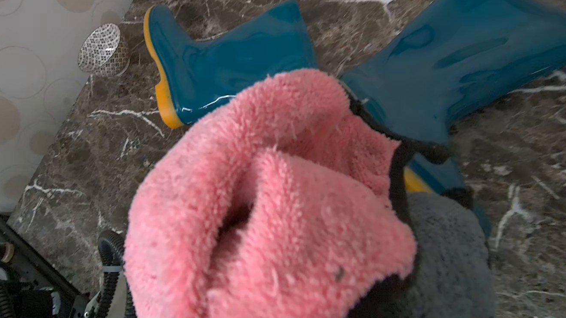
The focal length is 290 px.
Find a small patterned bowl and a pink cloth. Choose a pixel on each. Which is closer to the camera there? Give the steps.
Small patterned bowl: pixel (103, 54), depth ≈ 61.9 cm
Pink cloth: pixel (267, 232), depth ≈ 6.5 cm
Compare the depths: 6.5 < 61.9
Answer: pink cloth
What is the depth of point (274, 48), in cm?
47.3
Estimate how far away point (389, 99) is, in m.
0.351
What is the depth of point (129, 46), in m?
0.678
